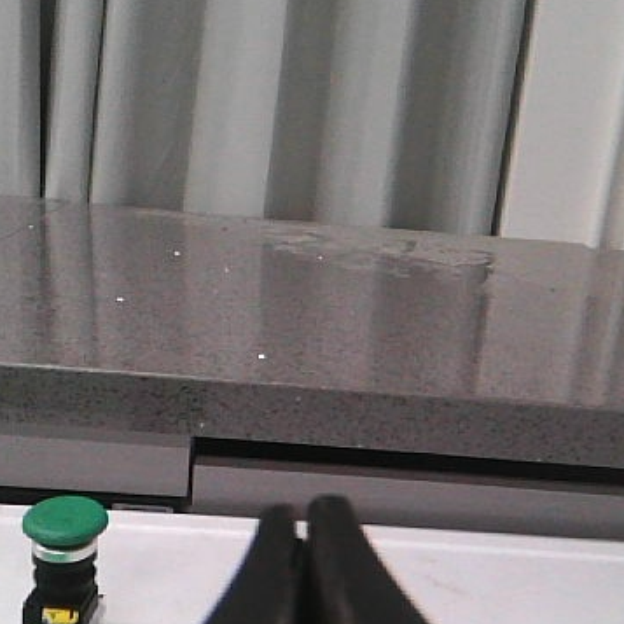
Along the approach direction, how far must the gripper still advance to reach the green button?
24.2 cm

hmm, the green button... left of my hand or right?
left

